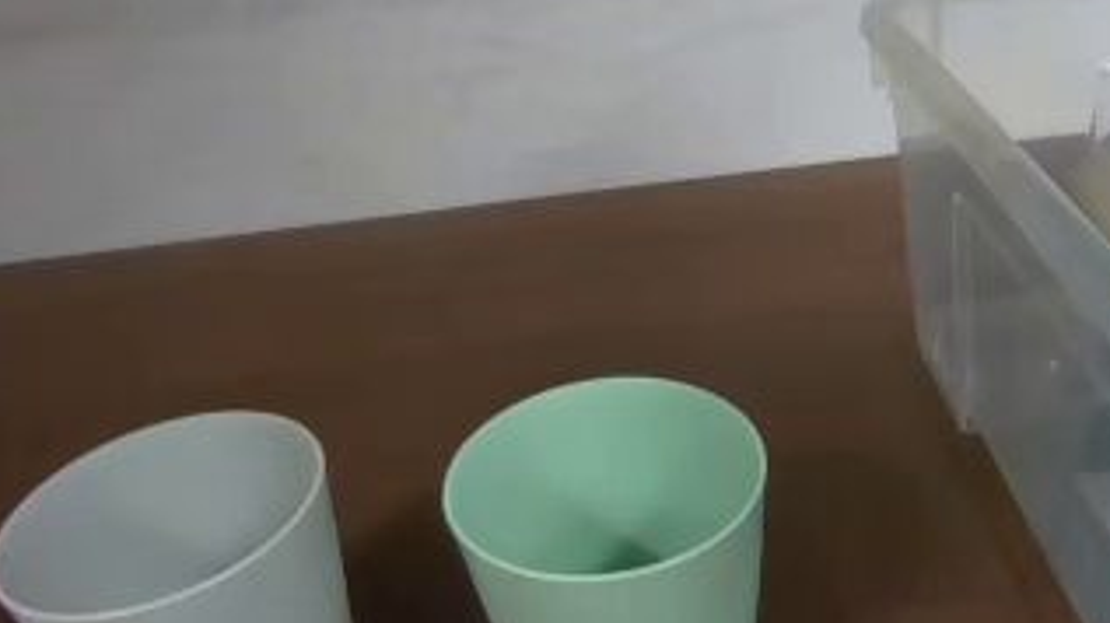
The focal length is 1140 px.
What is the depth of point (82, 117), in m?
0.588
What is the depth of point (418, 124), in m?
0.607
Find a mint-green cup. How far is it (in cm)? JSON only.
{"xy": [611, 477], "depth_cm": 31.5}
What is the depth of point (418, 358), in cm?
49.2
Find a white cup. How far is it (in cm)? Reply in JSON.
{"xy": [166, 558], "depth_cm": 31.1}
